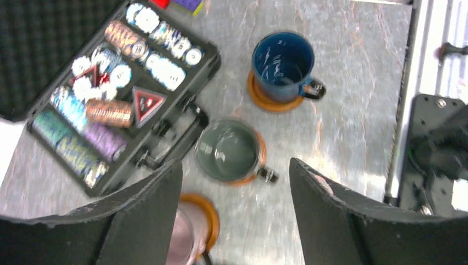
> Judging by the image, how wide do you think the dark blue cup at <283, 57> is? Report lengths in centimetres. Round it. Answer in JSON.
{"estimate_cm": 9}
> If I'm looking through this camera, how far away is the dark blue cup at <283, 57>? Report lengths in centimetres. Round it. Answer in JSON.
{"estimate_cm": 39}
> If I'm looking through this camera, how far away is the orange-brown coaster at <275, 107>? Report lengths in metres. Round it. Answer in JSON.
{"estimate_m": 0.41}
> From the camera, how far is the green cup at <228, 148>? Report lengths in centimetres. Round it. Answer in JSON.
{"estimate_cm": 41}
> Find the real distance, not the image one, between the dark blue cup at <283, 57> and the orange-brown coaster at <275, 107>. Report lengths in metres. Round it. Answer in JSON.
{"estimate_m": 0.08}
